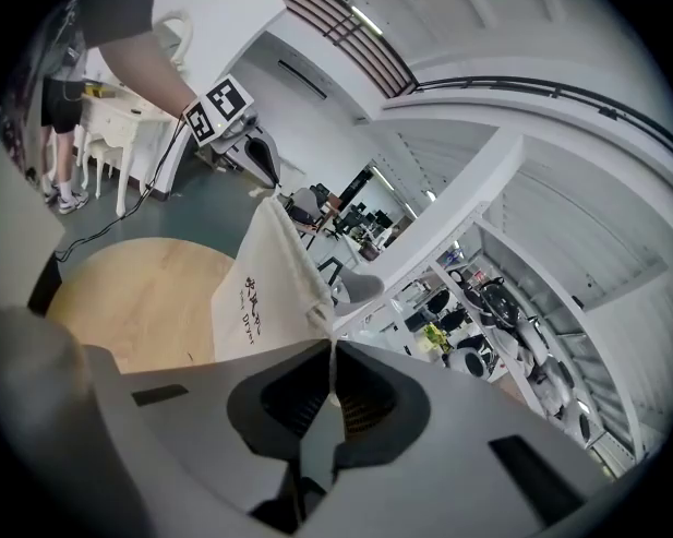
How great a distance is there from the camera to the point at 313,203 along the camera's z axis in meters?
2.020

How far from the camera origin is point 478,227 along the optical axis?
2.934 ft

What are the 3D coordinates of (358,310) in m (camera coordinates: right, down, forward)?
(0.177, 0.338, 1.332)

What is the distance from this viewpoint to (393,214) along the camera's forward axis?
576.3 centimetres

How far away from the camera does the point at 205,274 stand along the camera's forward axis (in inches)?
15.28

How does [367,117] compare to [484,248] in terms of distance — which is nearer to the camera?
[484,248]

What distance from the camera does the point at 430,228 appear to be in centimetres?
101.2

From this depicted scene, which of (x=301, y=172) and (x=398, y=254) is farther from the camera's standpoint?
(x=301, y=172)

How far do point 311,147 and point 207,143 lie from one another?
395.5 centimetres

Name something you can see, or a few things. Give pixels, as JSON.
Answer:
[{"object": "thin drawstring", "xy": [333, 351]}]

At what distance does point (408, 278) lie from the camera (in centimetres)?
113.7

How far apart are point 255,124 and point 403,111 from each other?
2648mm

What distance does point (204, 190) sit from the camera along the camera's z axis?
169.6cm

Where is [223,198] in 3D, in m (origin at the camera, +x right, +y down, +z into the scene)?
(-1.556, -0.958, 1.903)

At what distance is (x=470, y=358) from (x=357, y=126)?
4.357 m

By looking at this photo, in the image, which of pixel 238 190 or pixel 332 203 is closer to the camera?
pixel 238 190

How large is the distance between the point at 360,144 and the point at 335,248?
2710 millimetres

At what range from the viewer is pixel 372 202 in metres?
5.336
